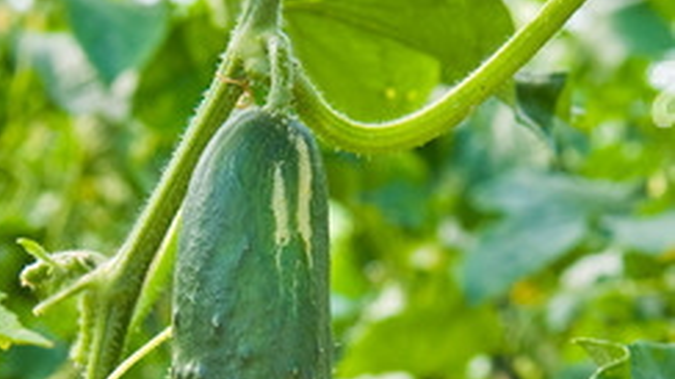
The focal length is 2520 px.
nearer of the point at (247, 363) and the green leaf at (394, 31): The point at (247, 363).
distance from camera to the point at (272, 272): 56.4 cm.
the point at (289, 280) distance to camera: 56.4 cm.
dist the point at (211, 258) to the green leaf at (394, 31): 20.9 cm.
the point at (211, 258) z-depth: 56.8 cm.
